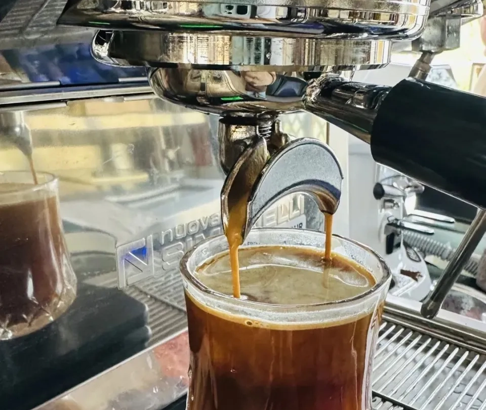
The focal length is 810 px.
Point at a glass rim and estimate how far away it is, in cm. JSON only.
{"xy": [287, 306], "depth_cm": 28.0}
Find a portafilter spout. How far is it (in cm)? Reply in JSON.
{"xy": [281, 178], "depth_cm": 27.1}
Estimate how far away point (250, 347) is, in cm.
29.4
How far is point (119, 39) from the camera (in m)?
0.274
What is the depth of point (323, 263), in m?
0.329
